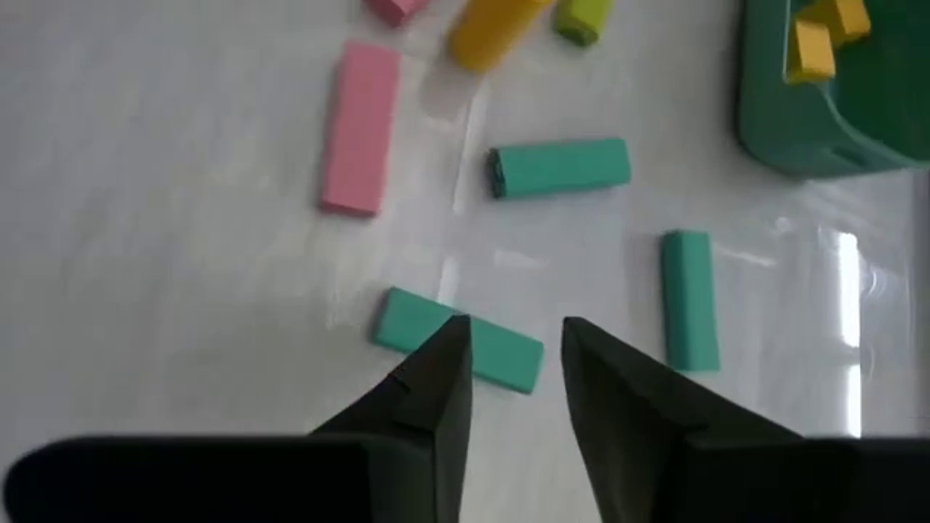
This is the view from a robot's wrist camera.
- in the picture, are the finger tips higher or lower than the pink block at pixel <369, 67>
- Lower.
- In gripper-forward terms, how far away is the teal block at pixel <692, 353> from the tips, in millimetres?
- Approximately 116 mm.
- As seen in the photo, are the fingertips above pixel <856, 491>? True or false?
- True.
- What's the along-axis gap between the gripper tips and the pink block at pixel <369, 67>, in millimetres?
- Approximately 124 mm.
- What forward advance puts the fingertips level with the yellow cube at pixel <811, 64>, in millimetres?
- Approximately 213 mm.
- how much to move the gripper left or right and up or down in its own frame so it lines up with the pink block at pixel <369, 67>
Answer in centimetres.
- Left: 5.2 cm, then up: 6.4 cm.
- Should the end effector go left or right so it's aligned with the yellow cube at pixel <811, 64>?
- Right.
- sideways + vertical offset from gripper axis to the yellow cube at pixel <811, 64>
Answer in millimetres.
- Right: 200 mm, then up: 69 mm.
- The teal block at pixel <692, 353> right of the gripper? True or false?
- True.
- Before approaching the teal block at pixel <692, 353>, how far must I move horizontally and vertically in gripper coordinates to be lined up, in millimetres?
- Right: 107 mm, then down: 74 mm.
